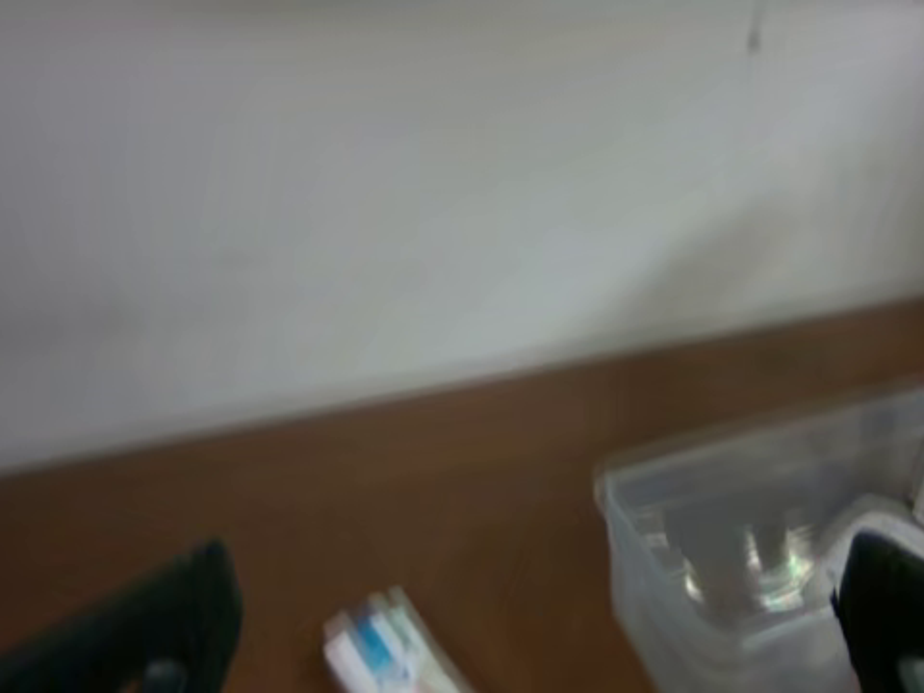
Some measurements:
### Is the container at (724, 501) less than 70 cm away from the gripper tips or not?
Yes

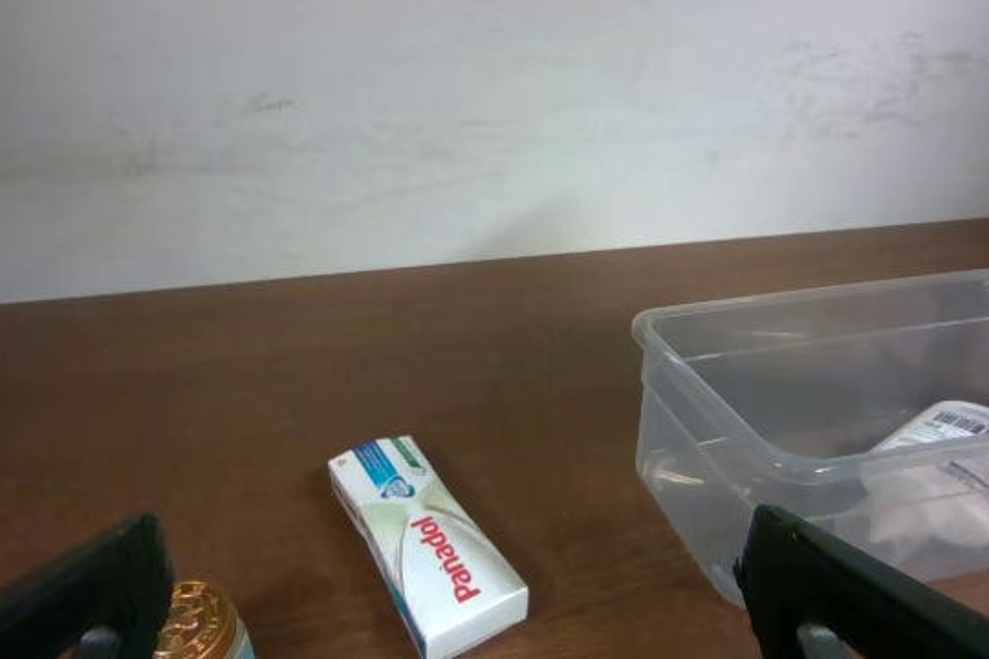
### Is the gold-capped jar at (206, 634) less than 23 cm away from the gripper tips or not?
Yes

